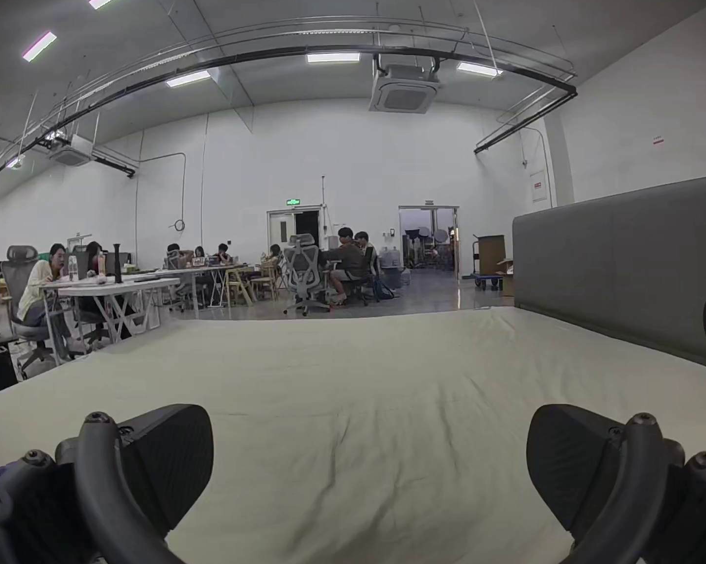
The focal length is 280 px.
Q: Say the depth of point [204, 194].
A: 6.891 m or so.
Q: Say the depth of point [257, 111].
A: 6.725 m or so.
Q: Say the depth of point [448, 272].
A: 7.813 m or so.
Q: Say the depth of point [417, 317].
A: 1.381 m or so.
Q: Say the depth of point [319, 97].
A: 6.706 m or so.
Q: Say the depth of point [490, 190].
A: 7.213 m or so.
